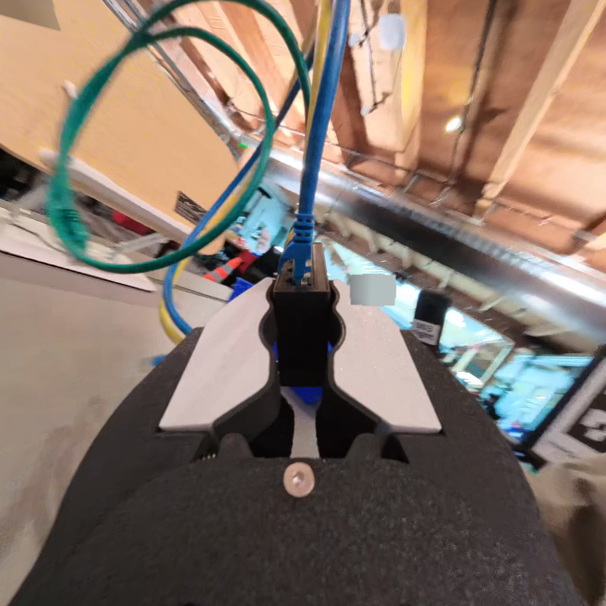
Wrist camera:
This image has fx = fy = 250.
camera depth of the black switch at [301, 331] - 4 inches.
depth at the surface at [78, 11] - 12 inches.
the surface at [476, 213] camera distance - 144 inches.
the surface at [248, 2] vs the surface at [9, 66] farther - The surface at [9, 66].
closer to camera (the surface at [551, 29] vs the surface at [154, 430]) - The surface at [154, 430].
